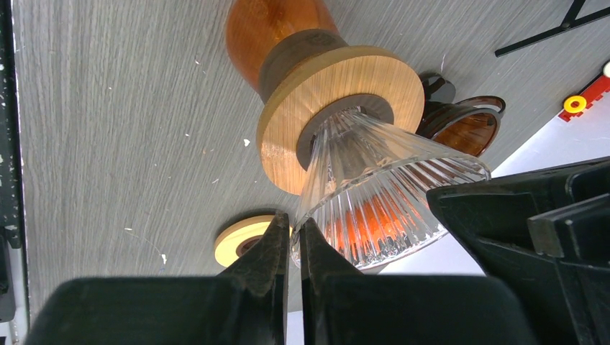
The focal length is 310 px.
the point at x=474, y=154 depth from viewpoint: 370 mm.
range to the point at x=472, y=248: 139 mm.
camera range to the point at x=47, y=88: 236 mm.
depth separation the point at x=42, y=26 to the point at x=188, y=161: 127 mm.
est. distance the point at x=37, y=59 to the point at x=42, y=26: 26 mm.
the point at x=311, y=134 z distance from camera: 164 mm.
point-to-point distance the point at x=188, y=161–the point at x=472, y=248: 282 mm.
